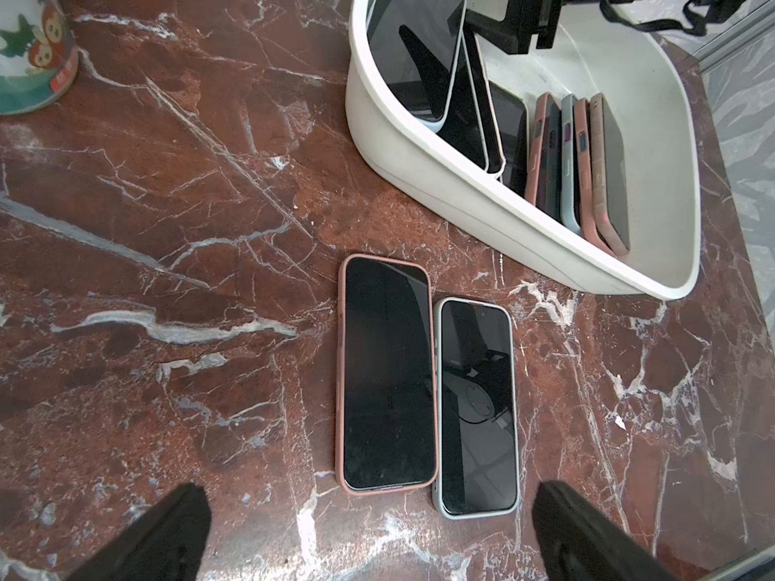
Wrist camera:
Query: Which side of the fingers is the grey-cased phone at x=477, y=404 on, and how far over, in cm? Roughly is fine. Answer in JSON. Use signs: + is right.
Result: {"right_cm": 8}
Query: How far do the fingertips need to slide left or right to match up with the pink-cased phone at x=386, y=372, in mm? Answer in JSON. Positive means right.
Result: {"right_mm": 12}
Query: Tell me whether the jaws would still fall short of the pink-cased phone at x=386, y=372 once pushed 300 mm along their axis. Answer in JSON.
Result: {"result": false}
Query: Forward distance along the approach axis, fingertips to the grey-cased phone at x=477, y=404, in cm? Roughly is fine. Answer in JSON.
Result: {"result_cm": 14}
